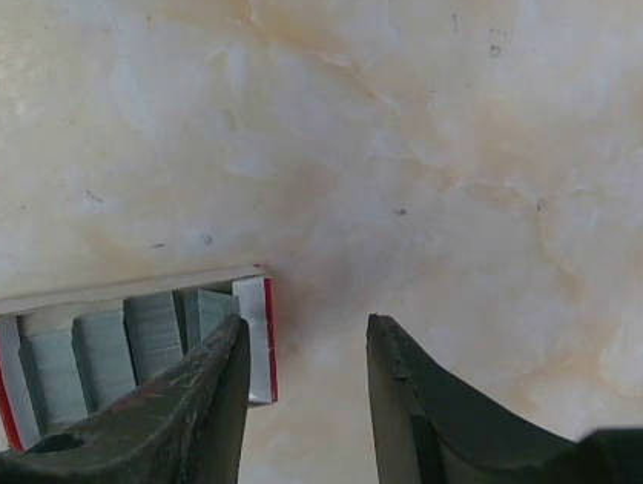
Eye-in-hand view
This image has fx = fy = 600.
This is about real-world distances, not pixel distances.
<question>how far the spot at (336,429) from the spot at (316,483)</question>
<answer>about 0.8 inches</answer>
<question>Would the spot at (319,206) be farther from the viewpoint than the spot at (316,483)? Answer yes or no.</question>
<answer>no</answer>
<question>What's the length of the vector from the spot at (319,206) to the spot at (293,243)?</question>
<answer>about 0.5 inches</answer>
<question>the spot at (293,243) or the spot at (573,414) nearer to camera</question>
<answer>the spot at (293,243)</answer>
